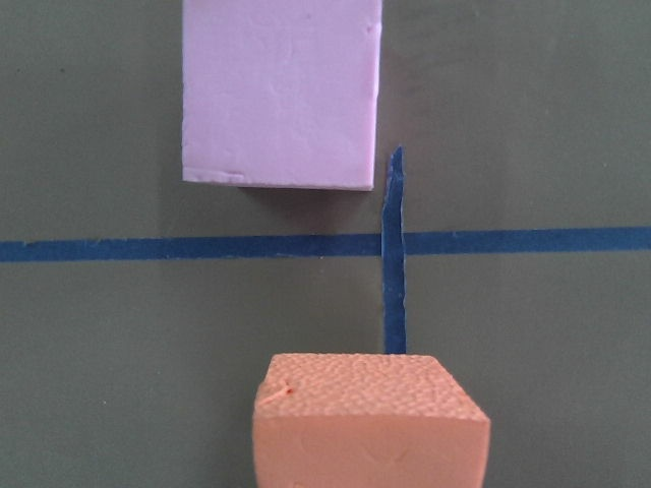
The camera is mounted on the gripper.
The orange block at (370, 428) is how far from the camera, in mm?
113 millimetres.

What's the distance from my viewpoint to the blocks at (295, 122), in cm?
14.3 centimetres.

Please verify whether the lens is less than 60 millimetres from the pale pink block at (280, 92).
No.

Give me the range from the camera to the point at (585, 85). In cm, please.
19.2 centimetres.

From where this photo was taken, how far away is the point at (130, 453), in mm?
217 millimetres.

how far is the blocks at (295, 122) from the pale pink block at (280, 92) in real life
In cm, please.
1.0 centimetres.

